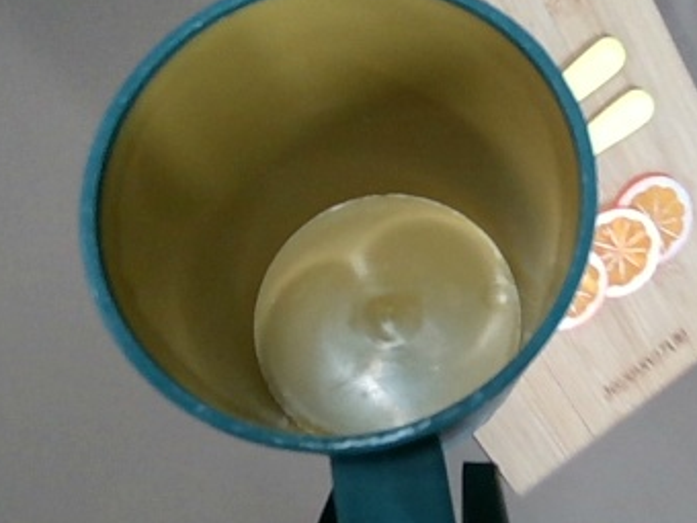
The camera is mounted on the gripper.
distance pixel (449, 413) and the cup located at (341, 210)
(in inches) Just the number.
3.1
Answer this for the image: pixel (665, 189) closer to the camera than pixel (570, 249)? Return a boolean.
False
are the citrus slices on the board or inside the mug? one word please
board
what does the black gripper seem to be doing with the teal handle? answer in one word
holding
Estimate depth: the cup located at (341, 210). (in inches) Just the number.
6.9
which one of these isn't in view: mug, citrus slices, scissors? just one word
scissors
